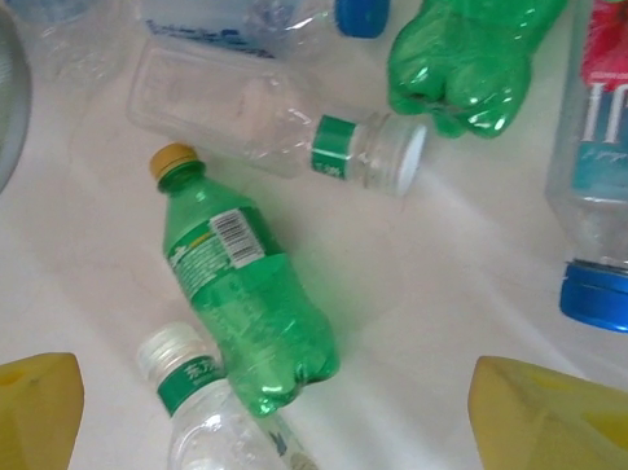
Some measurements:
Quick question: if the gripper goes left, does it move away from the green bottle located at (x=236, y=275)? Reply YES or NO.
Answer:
NO
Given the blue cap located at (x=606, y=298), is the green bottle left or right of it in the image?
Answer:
left
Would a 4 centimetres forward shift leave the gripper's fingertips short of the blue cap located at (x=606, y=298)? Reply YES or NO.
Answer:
YES
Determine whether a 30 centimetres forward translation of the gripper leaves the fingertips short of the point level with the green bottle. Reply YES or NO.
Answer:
NO
